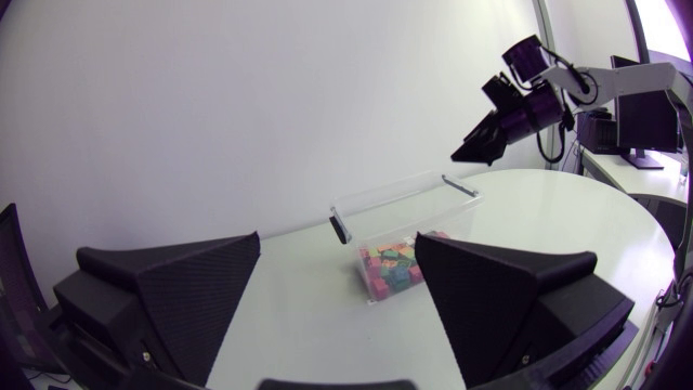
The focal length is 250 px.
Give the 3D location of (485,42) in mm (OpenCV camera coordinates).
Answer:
(631, -566, 784)

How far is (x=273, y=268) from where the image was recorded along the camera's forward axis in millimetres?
609

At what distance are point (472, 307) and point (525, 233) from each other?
649 mm

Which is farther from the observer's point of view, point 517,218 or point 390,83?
point 390,83

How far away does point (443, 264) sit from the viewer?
0.256 feet

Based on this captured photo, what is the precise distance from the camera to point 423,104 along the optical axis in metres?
0.785

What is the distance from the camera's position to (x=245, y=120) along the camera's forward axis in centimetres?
65.3

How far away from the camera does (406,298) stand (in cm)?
43.7

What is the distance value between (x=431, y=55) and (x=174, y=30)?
0.840 meters

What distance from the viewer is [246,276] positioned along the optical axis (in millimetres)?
87

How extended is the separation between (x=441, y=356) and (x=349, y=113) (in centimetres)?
66.4

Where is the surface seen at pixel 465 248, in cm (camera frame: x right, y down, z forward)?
(4.1, 2.3, 6.9)

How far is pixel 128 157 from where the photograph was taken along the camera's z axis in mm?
569

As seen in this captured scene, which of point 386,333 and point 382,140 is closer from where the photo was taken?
point 386,333

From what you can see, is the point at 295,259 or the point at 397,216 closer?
the point at 397,216

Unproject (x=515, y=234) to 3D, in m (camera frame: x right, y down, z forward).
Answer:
(0.476, 0.153, 0.511)

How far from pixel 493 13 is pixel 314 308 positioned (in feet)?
4.243

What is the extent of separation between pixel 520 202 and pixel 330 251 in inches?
24.84

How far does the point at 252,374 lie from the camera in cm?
30.8

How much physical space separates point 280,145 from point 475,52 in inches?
32.95

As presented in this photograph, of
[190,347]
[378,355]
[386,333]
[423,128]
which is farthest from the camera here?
[423,128]

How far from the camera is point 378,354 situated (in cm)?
32.7

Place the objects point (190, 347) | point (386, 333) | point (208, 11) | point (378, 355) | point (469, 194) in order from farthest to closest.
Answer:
point (208, 11), point (469, 194), point (386, 333), point (378, 355), point (190, 347)
